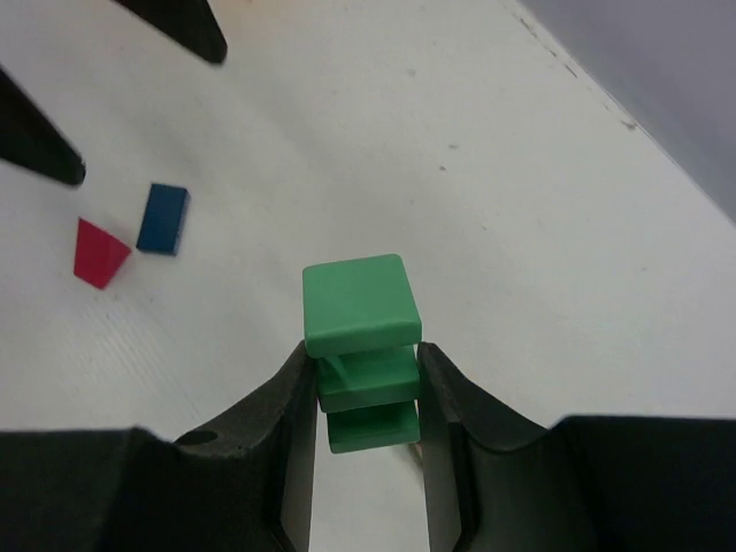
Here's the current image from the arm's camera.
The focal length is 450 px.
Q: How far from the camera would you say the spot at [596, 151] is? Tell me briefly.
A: Roughly 45.6cm.
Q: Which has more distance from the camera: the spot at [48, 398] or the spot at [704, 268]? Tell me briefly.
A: The spot at [704, 268] lies farther out.
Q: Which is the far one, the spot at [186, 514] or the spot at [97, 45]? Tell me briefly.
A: The more distant is the spot at [97, 45].
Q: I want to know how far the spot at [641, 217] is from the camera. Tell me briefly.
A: Somewhere near 44.3cm.
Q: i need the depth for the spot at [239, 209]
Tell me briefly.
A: It's roughly 40.0cm from the lens.
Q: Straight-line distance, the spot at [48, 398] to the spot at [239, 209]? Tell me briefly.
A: approx 21.0cm
